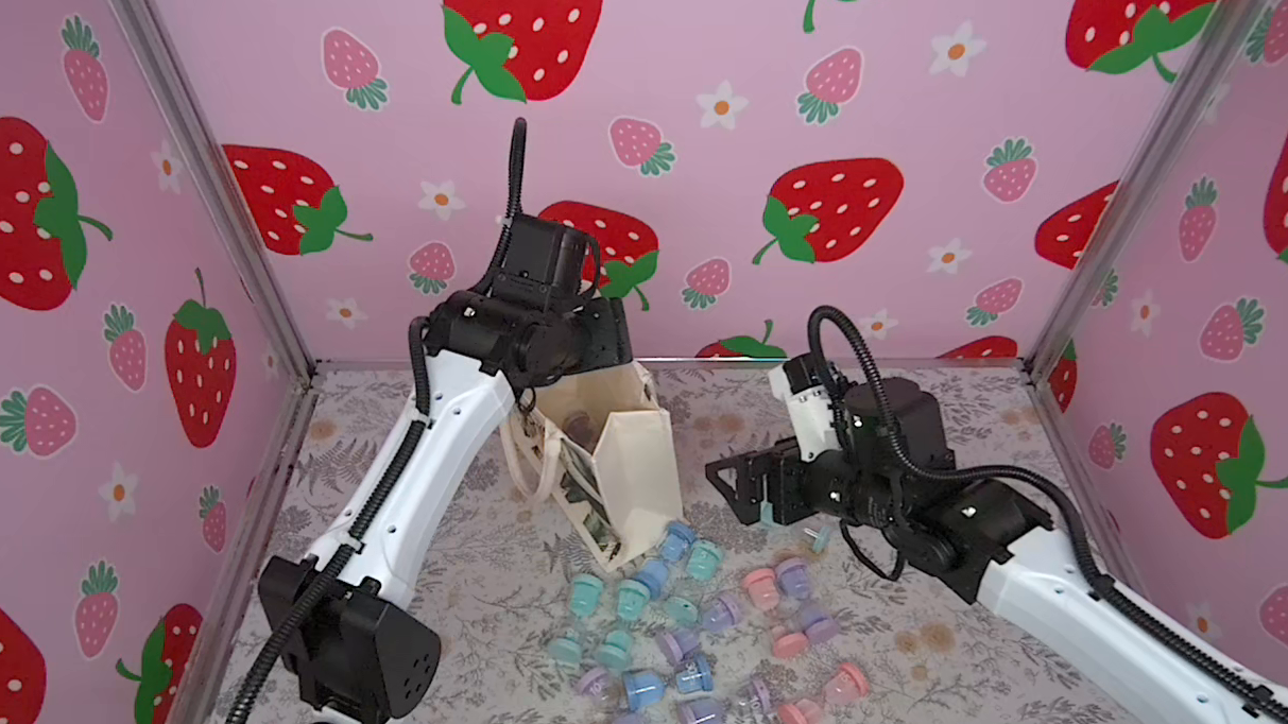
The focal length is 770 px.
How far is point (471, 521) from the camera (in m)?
1.054
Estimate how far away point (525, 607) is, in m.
0.969
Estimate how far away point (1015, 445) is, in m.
1.145
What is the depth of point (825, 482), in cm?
66.9
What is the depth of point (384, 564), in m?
0.496
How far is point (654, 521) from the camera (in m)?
1.019
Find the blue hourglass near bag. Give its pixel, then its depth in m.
(680, 537), 1.010 m
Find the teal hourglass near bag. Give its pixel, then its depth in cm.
(630, 604), 93.8 cm
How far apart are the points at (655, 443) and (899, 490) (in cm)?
34.3
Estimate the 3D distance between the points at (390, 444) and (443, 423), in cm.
3.9
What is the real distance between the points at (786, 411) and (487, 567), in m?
0.495
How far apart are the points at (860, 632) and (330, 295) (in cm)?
89.2
